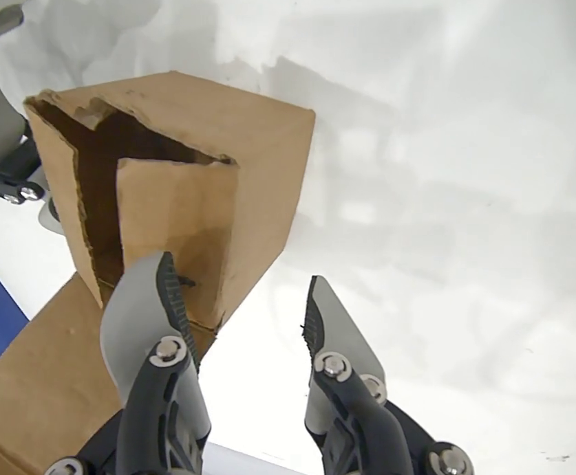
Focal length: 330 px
In this image, the depth of the point at 486,196 is roughly 15.0 cm.
From the viewpoint of this photo, the carton seen at 190,205 is 11.6 cm away.
For the point at 180,266 versus the point at 36,19, the deeper object is the point at 36,19.
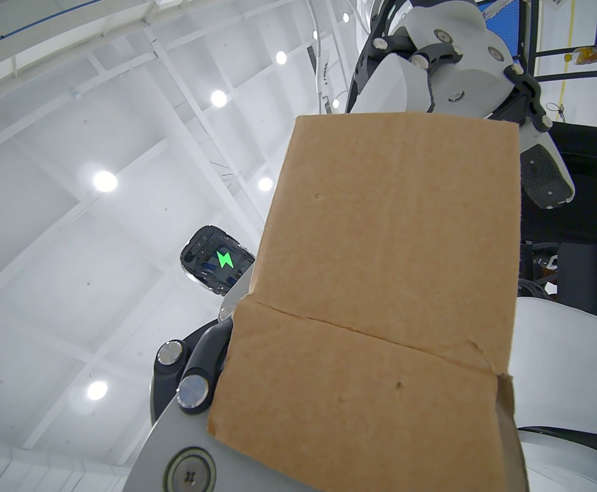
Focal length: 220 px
In this image, the depth of the point at 62,91 is roughly 299.3 cm.
From the viewpoint of this photo, the point at 52,159 is 305.2 cm away.
For the point at 221,235 versus the point at 63,80, the deeper object is the point at 63,80.
